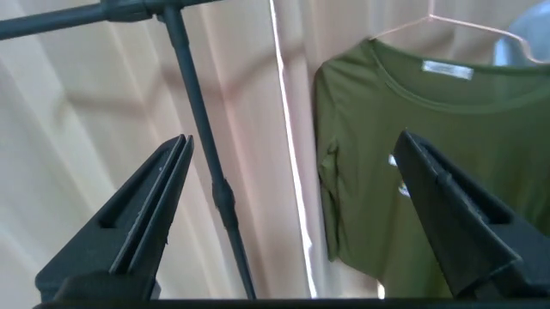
- please estimate depth for pixel (417, 78)
- 13.4 inches.
- How do pixel (315, 30) and pixel (472, 81) compare, which is closer to the camera?
- Pixel (472, 81).
- I'd like the distance from the camera to pixel (311, 21).
- 18.0 inches.
- Pixel (155, 37) is how far from the camera?
- 16.8 inches.
- Along the viewing direction, how far away is pixel (137, 154)?
- 20.1 inches.
- Straight-line distance, pixel (314, 22) to pixel (417, 78)?
- 8.1 inches.
